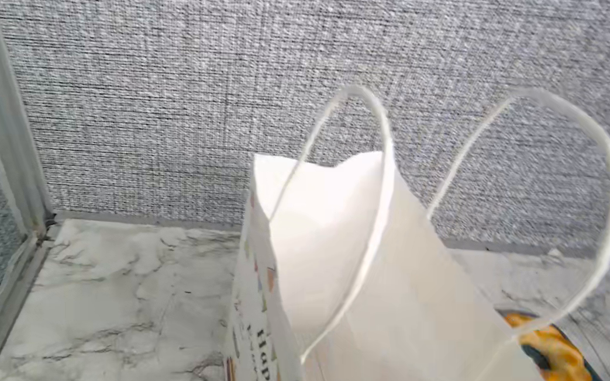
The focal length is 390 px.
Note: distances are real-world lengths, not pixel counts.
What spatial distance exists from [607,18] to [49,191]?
0.75 metres

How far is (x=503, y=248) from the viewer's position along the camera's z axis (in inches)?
27.00

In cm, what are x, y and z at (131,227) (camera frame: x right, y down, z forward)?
(-26.2, 5.3, 54.9)

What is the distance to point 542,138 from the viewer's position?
0.61m

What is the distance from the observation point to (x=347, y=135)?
0.57 metres

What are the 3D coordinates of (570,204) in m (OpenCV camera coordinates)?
(0.392, 0.020, 0.690)

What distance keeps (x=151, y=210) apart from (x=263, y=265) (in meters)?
0.42

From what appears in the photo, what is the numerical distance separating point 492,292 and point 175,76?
1.675 ft

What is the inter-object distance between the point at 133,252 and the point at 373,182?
1.231 feet

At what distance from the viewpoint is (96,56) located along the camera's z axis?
0.44m

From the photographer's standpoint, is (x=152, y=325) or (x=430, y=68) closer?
(x=152, y=325)

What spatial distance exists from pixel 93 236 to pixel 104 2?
29.7 centimetres

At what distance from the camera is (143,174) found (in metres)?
0.56

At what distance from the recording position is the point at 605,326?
0.60 meters

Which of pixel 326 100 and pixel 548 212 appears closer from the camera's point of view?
pixel 326 100

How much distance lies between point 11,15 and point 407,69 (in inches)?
18.79

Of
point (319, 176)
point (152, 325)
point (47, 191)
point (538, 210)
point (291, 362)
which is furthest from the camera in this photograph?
point (538, 210)

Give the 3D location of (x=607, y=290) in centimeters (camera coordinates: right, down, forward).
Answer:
(42.0, 13.4, 65.6)

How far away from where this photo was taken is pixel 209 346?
1.467ft

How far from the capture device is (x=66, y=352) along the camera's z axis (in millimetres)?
399

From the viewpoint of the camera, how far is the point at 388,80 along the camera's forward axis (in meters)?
0.53

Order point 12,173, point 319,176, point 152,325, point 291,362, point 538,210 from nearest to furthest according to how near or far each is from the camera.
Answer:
point 291,362 → point 319,176 → point 152,325 → point 12,173 → point 538,210

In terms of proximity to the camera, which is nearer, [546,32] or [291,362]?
[291,362]
